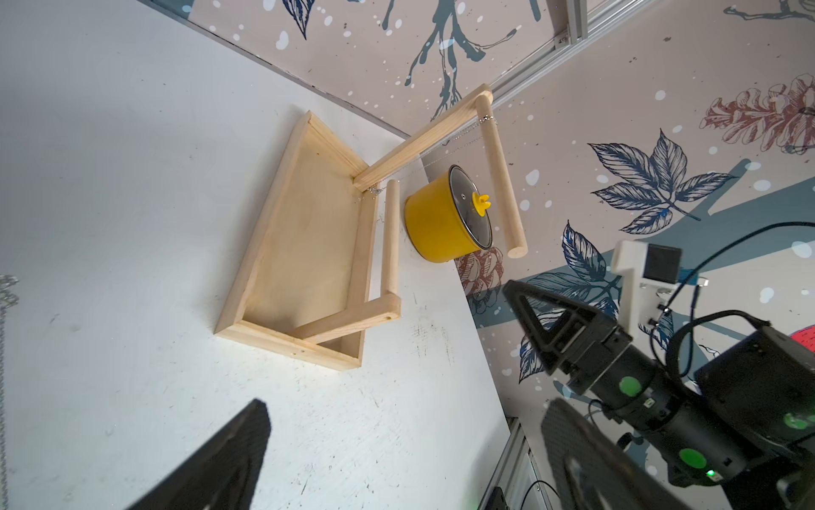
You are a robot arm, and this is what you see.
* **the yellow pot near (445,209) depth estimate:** 521mm
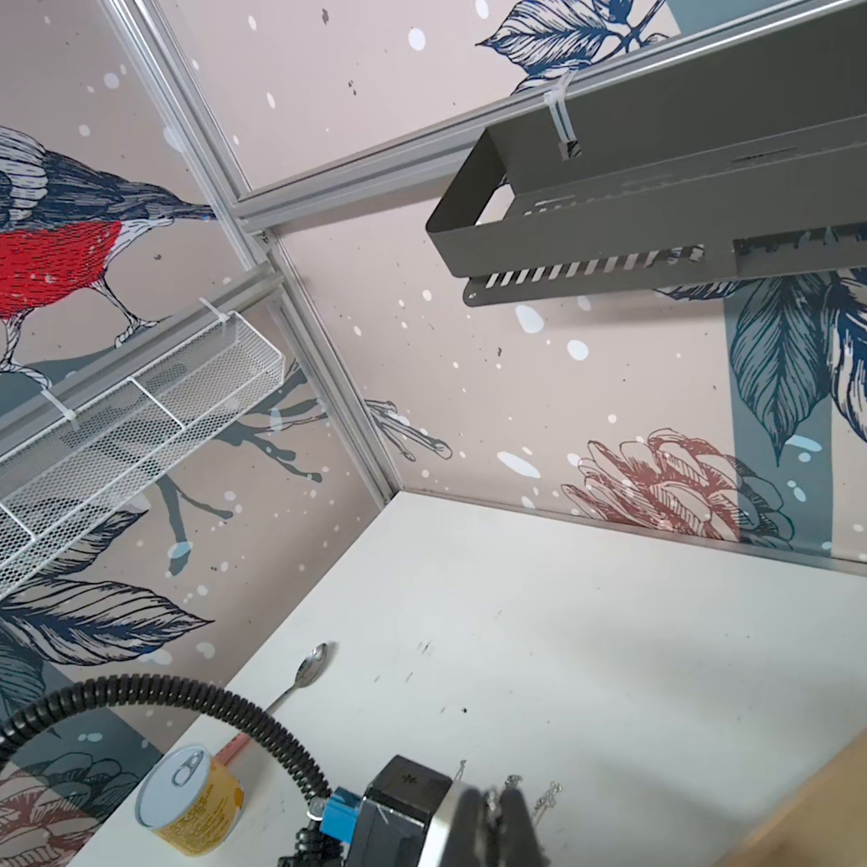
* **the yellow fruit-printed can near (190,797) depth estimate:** 517mm
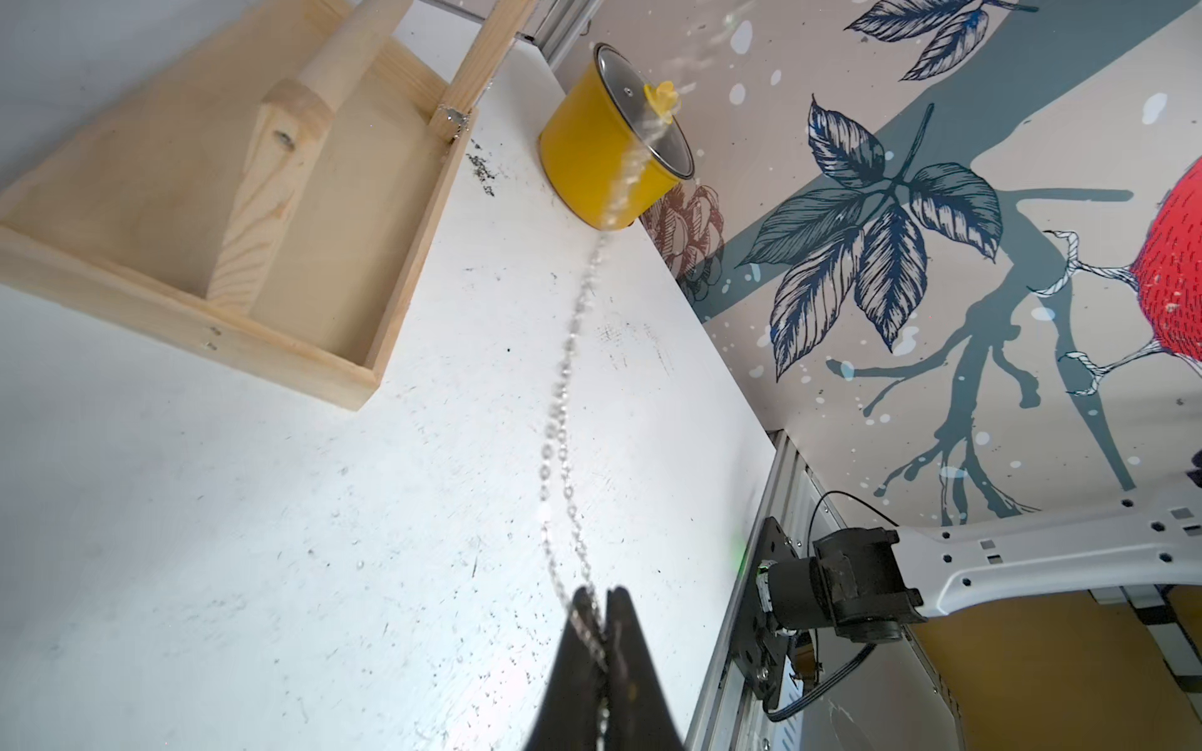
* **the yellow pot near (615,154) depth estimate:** 460mm
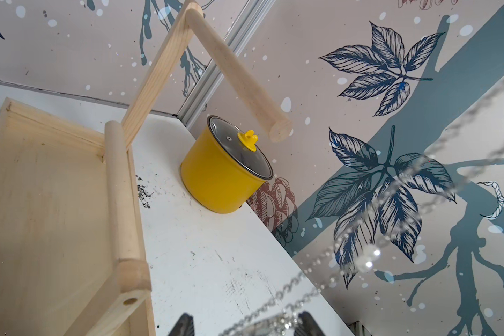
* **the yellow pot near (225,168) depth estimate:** 422mm
